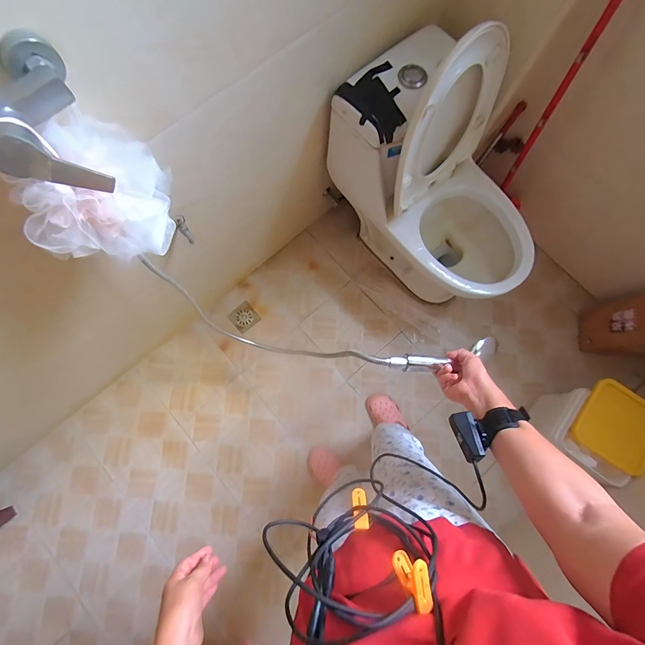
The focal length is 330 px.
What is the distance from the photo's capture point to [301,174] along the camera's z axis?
1.175 metres

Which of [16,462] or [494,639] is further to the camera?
[16,462]

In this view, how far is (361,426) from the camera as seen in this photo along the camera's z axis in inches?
49.68

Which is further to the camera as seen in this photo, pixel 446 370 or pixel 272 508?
pixel 272 508

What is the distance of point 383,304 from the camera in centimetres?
135.5

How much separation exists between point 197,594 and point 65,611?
3.948ft

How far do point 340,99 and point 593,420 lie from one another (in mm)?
1219

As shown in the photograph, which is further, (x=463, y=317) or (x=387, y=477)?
(x=463, y=317)

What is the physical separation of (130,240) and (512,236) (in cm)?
104.6

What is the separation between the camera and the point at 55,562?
1.172 metres

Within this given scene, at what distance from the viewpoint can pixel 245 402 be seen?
128.8 cm

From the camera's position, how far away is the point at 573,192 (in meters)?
1.153

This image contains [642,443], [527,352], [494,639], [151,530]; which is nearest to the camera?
[494,639]

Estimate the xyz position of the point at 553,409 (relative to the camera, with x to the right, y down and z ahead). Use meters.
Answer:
(0.816, 0.307, 1.154)

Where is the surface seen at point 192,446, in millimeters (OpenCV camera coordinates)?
(-495, 472, 1247)

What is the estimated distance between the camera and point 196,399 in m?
1.282

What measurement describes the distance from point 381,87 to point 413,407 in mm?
1061

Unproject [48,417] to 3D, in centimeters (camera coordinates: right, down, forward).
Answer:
(-118.7, 41.2, 141.5)

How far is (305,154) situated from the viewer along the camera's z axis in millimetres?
1121

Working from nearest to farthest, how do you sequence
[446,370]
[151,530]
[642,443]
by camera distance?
[446,370] < [642,443] < [151,530]

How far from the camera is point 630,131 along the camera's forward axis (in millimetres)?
866

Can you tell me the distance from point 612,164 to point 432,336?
2.505 feet

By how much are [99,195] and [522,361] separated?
1390 millimetres
